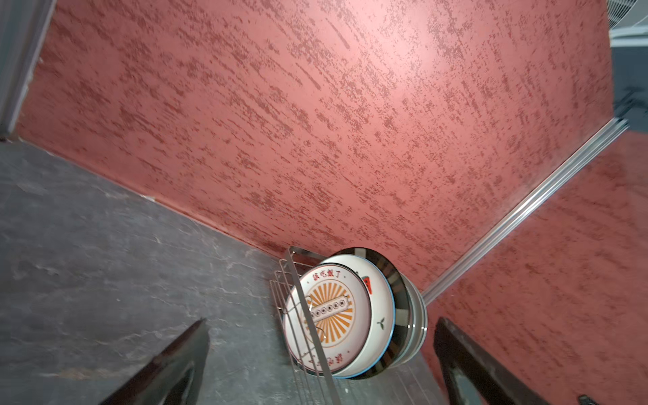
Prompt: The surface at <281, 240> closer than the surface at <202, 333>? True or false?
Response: false

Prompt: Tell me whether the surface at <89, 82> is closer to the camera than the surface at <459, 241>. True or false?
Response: true

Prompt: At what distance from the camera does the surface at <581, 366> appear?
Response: approx. 58 centimeters

